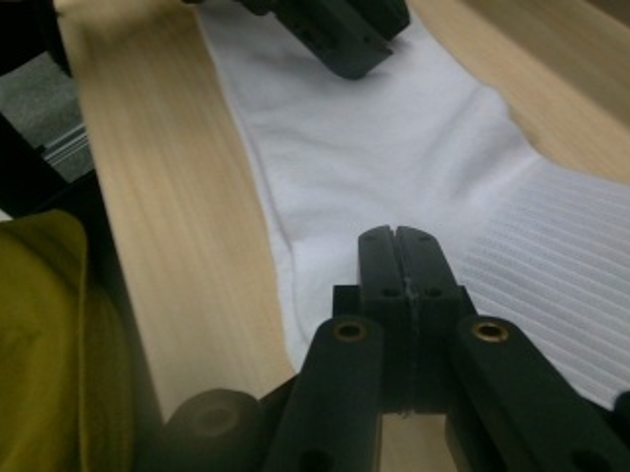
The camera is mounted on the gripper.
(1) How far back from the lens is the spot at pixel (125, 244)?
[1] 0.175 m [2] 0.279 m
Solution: [1]
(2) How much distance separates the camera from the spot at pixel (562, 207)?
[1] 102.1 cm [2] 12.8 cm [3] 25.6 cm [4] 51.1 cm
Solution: [2]
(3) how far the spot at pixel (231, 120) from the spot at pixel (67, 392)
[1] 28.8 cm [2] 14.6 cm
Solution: [2]
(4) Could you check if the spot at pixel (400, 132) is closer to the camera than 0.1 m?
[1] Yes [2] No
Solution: [2]
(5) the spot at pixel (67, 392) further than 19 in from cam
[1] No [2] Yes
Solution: [1]
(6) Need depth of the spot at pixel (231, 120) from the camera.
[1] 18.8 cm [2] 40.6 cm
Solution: [1]
